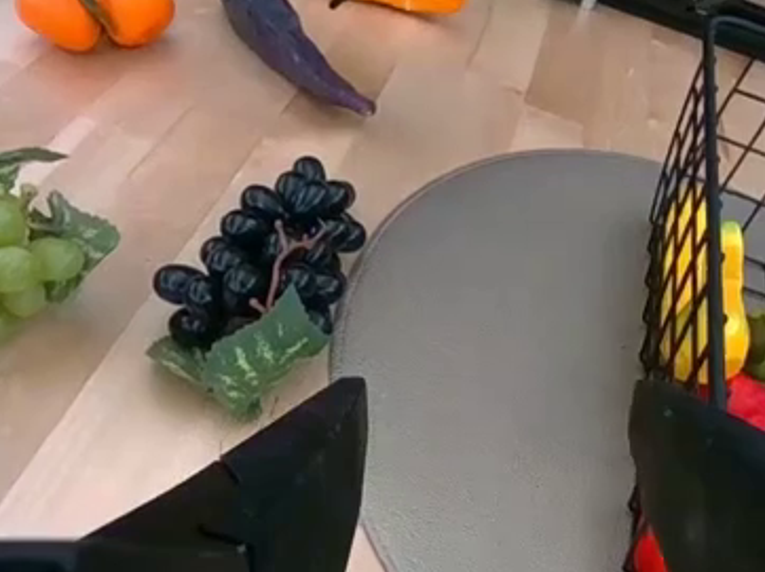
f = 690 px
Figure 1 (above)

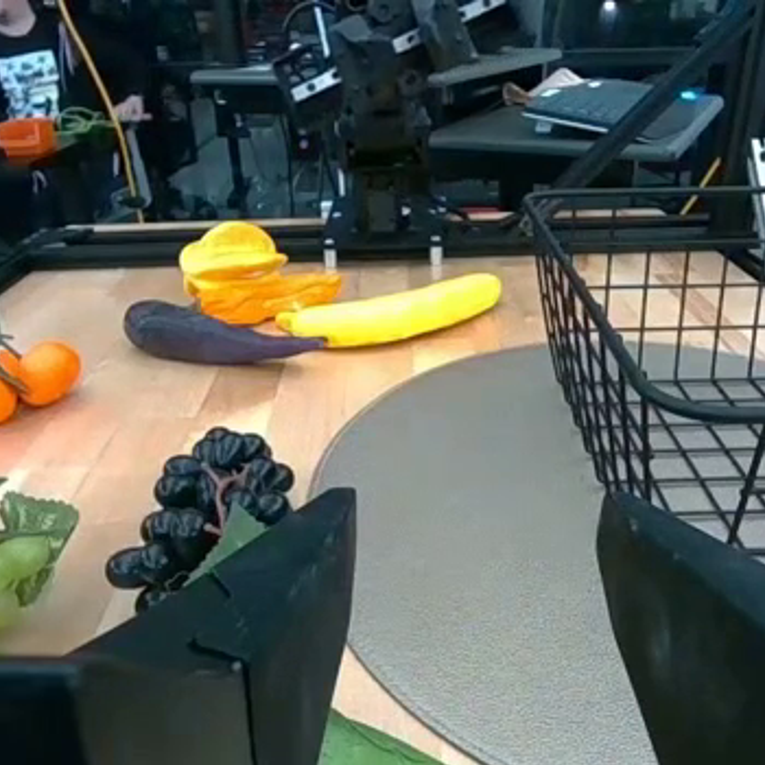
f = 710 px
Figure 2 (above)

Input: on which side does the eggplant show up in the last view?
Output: Left.
